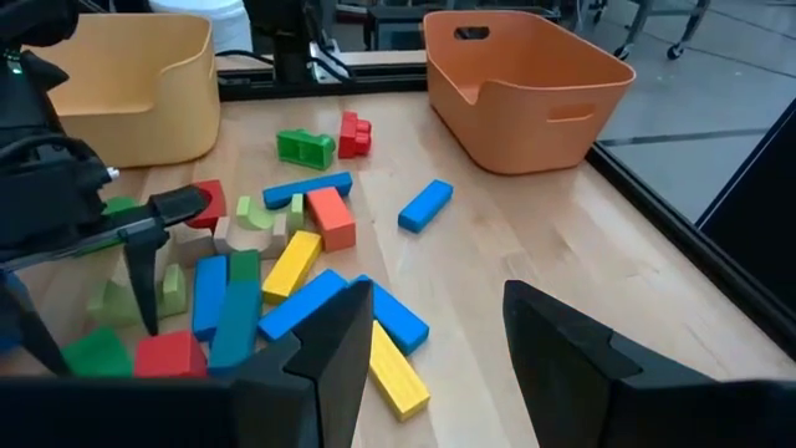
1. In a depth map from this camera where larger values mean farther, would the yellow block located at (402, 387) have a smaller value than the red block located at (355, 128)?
Yes.
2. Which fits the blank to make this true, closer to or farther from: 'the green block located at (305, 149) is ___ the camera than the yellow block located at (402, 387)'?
Farther from.
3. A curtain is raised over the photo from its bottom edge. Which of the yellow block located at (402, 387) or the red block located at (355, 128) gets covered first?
The yellow block.
